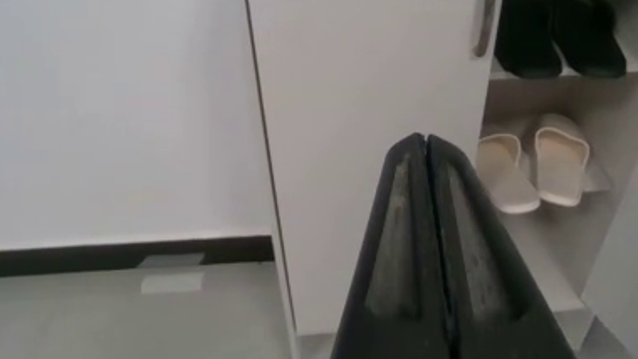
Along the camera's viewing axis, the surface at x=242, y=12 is 51.3 cm out.
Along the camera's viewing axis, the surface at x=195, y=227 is 105.9 cm out.
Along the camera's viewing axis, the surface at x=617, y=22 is 71.7 cm out.
